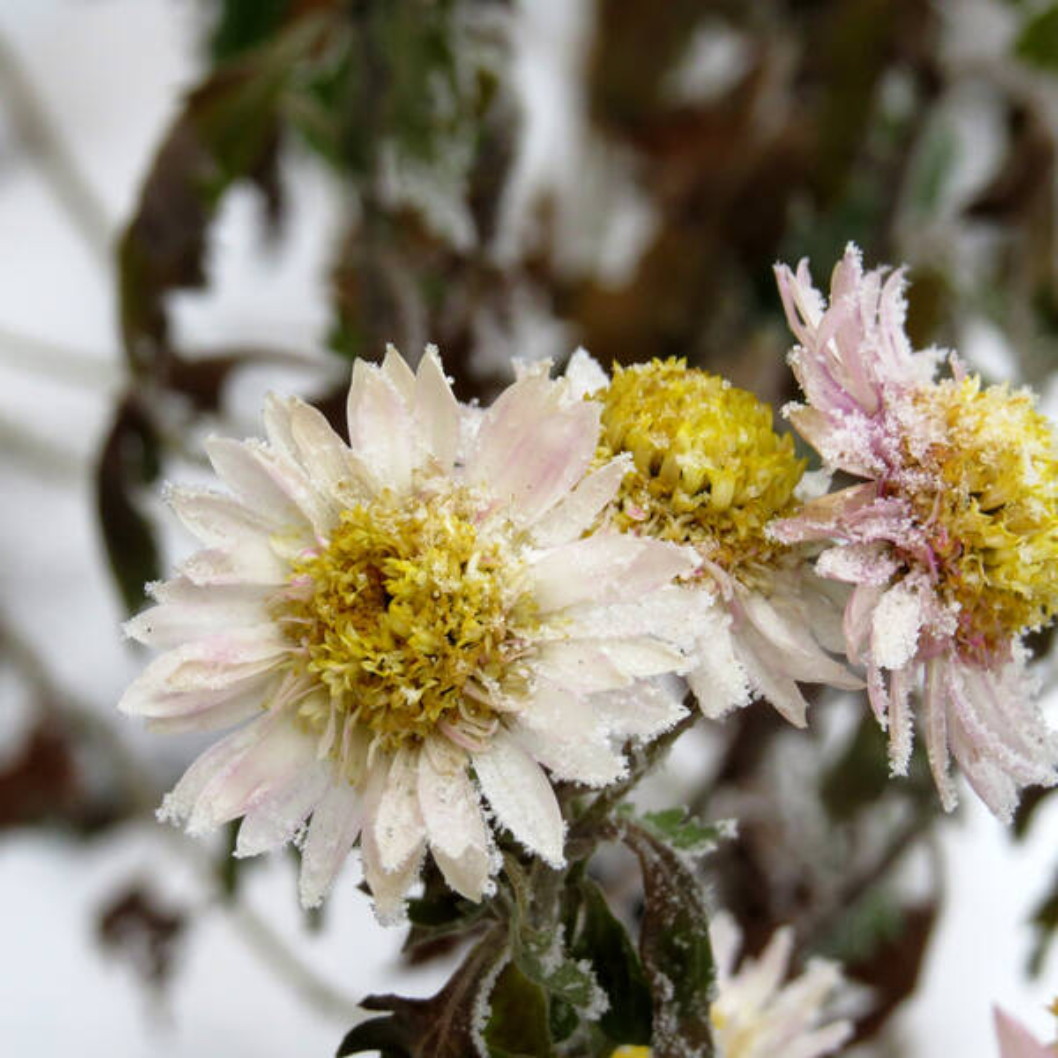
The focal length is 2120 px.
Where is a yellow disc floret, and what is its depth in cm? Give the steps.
Pixel: (993, 506)
Edges: (958, 379), (1028, 626)
Size in pixels = sqrt((1028 - 958)**2 + (626 - 379)**2) = 257 px
Real size ~ 2.2 cm
Depth = focal length * real size / size in pixels = 2120 * 2.2 / 257 = 18.1 cm
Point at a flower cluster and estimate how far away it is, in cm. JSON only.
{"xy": [600, 588], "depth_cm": 16.9}
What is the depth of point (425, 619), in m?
0.172
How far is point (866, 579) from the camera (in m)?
0.172
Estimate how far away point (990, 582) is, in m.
0.178
